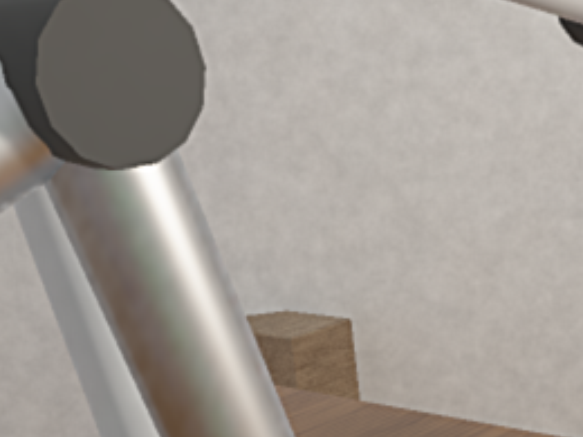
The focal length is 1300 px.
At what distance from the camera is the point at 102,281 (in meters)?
0.610

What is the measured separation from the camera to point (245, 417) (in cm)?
63.1

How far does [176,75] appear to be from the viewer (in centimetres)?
58.4

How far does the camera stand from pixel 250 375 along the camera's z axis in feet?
2.077

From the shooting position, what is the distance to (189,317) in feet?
2.007

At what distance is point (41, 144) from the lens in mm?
572
